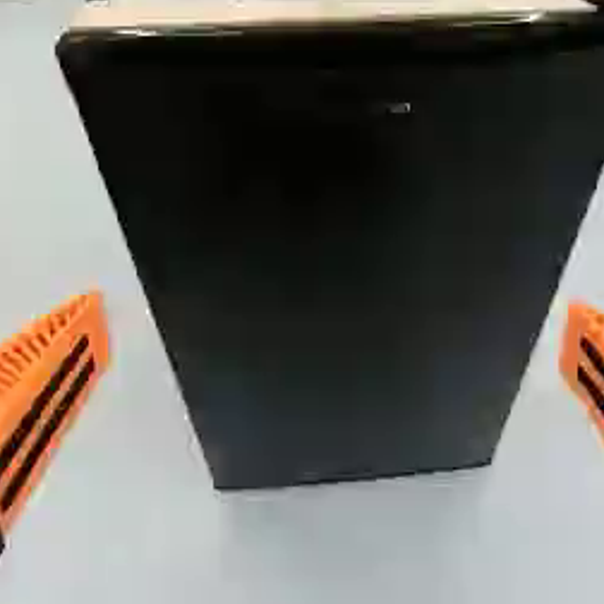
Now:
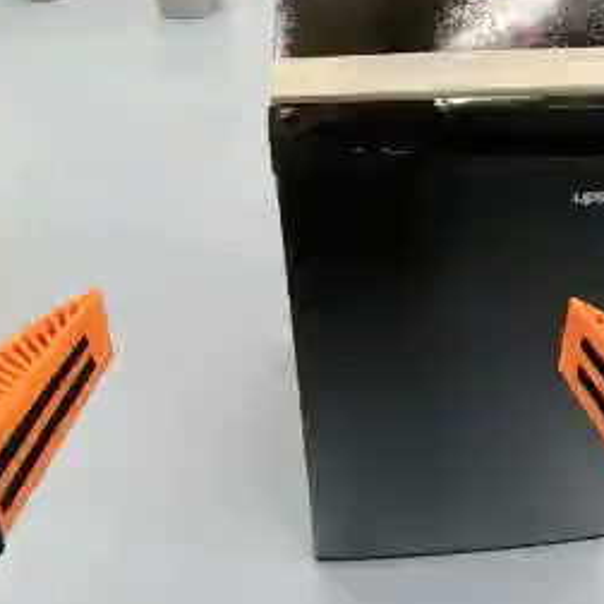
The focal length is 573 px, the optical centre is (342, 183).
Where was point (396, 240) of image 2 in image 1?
[197, 153]
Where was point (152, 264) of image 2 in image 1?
[92, 236]
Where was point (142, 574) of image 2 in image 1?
[59, 504]
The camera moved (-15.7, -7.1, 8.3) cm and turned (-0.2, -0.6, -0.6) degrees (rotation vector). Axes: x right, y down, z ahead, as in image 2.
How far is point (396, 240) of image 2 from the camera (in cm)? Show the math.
Match in image 1: (197, 153)
Lens distortion: small
With the camera's turn undone = (197, 153) rotated by (0.2, 0.6, 0.6) degrees = (204, 150)
Shift in x = 204 − 396 = -192 px
Pixels from centre = 204 − 342 = -138 px
Depth = (focal length × move right − pixels from centre × move ahead) ÷ shift = (573 × (-15.7) − (-138) × 8.3) ÷ (-192) = (-8996.1 − (-1145.4)) ÷ (-192) = -7850.7 ÷ (-192) = 40.9 cm
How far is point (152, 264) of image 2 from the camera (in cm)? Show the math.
Match in image 1: (92, 236)
Lens distortion: small
With the camera's turn undone = (92, 236) rotated by (0.2, 0.6, 0.6) degrees = (99, 231)
Shift in x = 99 − 152 = -53 px
Pixels from centre = 99 − 342 = -243 px
Depth = (focal length × move right − pixels from centre × move ahead) ÷ shift = (573 × (-15.7) − (-243) × 8.3) ÷ (-53) = (-8996.1 − (-2016.9)) ÷ (-53) = -6979.2 ÷ (-53) = 131.7 cm
